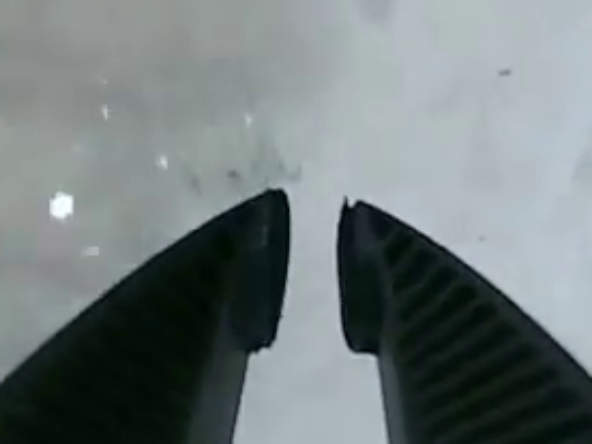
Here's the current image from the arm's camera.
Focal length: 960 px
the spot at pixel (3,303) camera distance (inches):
6
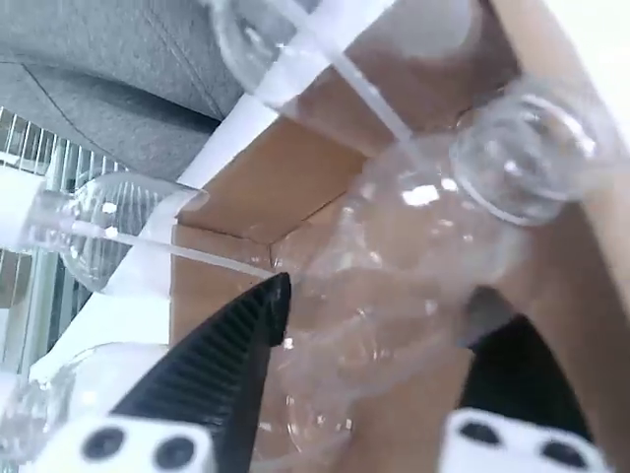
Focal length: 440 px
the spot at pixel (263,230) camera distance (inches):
9
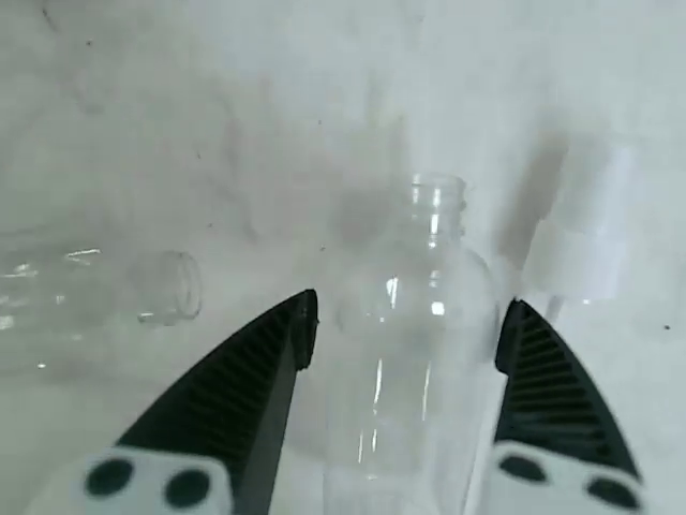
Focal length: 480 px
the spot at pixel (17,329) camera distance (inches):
6
